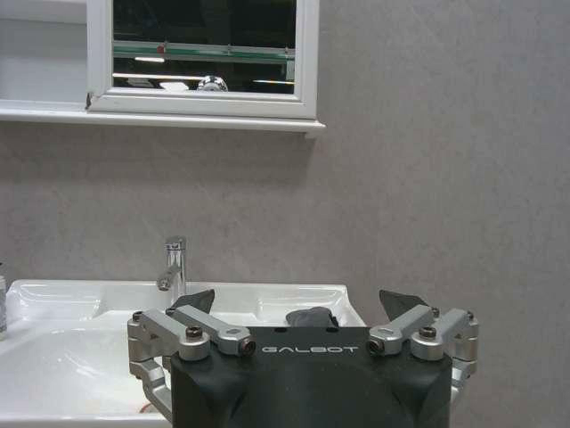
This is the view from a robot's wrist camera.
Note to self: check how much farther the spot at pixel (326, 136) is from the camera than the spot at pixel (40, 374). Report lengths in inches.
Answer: 8.9 in, approximately.
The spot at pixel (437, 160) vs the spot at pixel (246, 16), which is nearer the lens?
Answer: The closer one is the spot at pixel (246, 16).
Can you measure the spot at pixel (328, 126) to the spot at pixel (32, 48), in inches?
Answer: Looks like 28.4 in.
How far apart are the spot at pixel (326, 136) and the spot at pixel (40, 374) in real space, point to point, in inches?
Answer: Somewhere around 30.4 in.
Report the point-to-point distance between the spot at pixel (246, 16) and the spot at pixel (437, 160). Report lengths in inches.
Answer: About 22.5 in apart.
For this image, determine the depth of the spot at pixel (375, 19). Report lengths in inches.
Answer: Approximately 33.2 in.
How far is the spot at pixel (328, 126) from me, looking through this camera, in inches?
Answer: The depth is 33.7 in.
